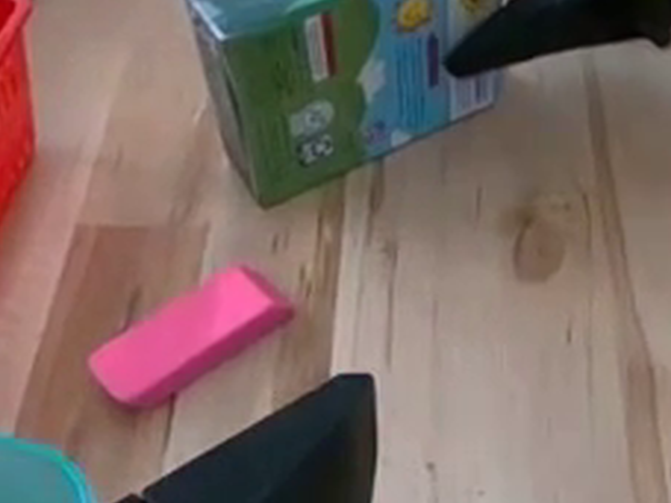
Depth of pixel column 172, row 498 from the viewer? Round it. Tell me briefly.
Pixel column 172, row 498 appears at a camera distance of 8 cm.
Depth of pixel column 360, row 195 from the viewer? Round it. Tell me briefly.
Pixel column 360, row 195 appears at a camera distance of 34 cm.
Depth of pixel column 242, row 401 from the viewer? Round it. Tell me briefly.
Pixel column 242, row 401 appears at a camera distance of 29 cm.
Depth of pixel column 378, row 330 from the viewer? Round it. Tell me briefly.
Pixel column 378, row 330 appears at a camera distance of 30 cm.
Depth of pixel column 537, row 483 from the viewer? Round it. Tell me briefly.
Pixel column 537, row 483 appears at a camera distance of 26 cm.
